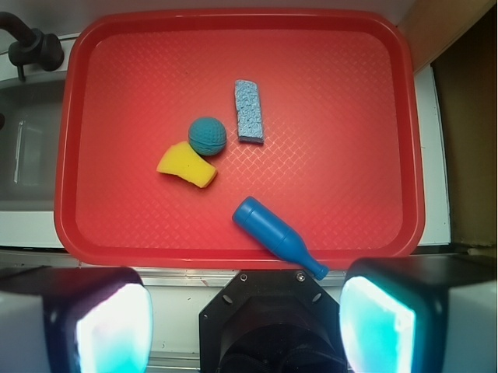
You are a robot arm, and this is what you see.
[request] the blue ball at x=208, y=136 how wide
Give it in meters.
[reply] 0.039 meters
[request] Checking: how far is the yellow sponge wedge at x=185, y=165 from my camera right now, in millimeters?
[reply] Somewhere near 271 millimeters.
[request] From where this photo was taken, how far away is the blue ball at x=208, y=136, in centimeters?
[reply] The depth is 27.1 centimeters.
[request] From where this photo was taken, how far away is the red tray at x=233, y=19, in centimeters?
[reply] The camera is 30.9 centimeters from the red tray at x=233, y=19.
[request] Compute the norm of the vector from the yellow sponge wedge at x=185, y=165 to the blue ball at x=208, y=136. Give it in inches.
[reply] I get 1.5 inches.
